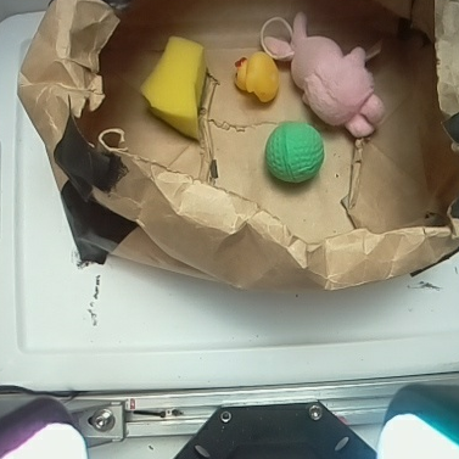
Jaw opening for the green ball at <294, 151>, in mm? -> 39 mm
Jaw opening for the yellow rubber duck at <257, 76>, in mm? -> 30 mm
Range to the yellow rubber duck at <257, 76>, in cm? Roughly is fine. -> 27 cm
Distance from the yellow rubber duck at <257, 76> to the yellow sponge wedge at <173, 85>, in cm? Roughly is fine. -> 6 cm
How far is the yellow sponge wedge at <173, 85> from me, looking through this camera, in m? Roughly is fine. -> 0.27 m
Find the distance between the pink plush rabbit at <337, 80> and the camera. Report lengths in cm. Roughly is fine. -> 26 cm
